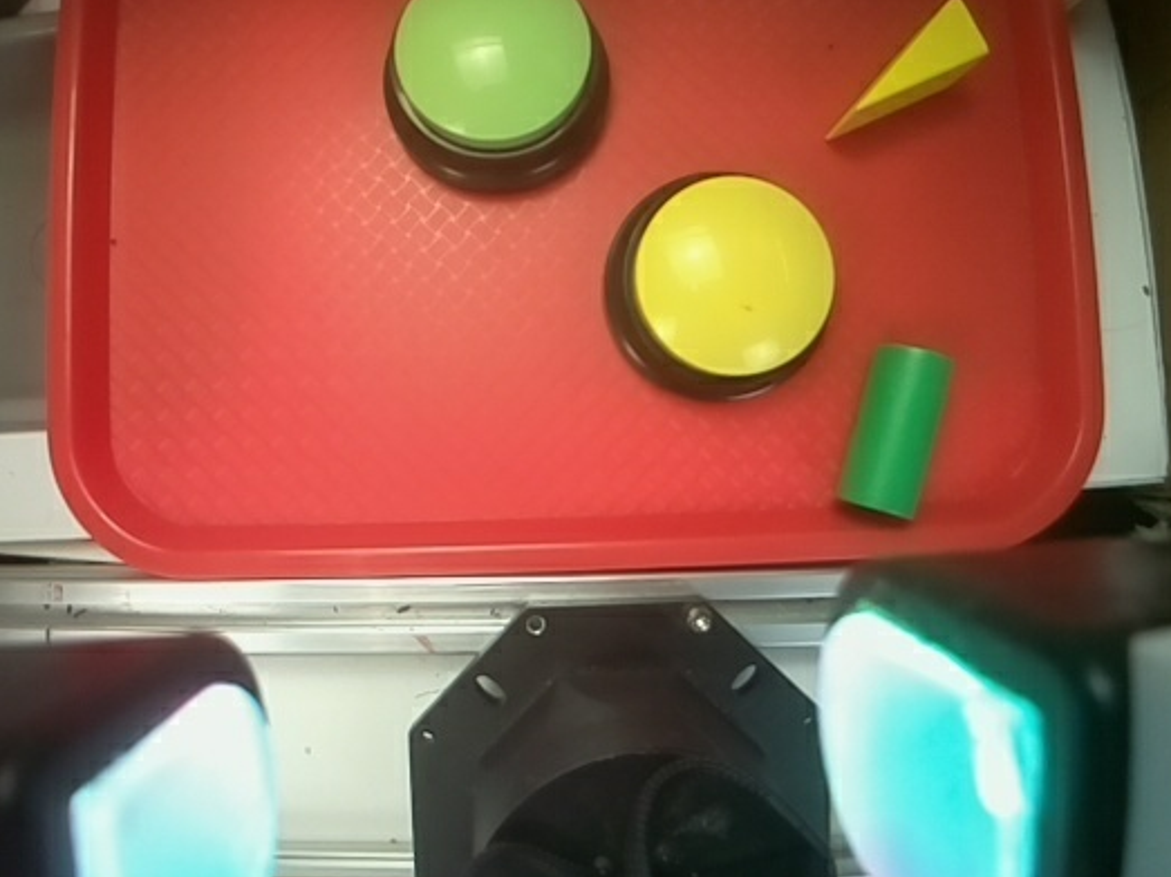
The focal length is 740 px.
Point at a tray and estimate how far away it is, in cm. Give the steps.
Pixel: (278, 426)
Endpoints: (54, 222), (1089, 222)
Span in pixels = 1089 - 54 = 1035 px
Actual span ≈ 41.1 cm
Distance = focal length * actual span / span in pixels = 740 * 41.1 / 1035 = 29.4 cm
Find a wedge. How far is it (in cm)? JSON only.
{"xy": [914, 68], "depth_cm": 27.1}
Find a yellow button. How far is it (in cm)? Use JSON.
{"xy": [731, 278], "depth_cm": 25.8}
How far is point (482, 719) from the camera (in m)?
0.26
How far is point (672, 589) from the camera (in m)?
0.28
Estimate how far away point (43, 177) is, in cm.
30.1
